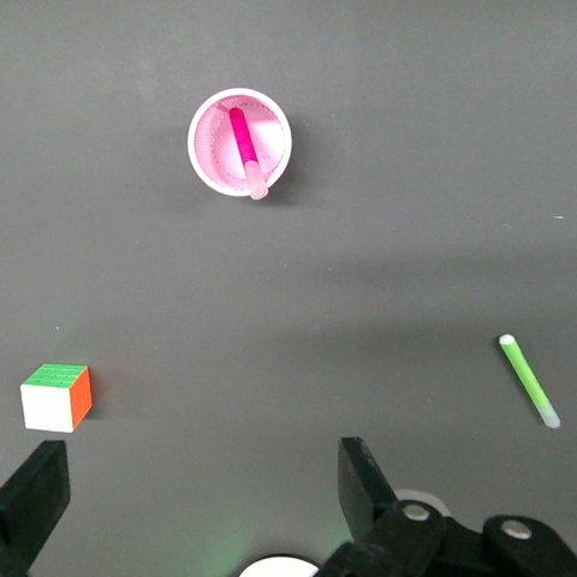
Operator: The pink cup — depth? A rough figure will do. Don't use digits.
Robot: Forty-four centimetres
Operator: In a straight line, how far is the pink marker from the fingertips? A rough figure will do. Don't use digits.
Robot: Twenty-nine centimetres
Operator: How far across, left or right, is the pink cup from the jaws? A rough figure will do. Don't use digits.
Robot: Left two centimetres
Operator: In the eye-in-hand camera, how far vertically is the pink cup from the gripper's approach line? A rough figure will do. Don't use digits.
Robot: Up nineteen centimetres
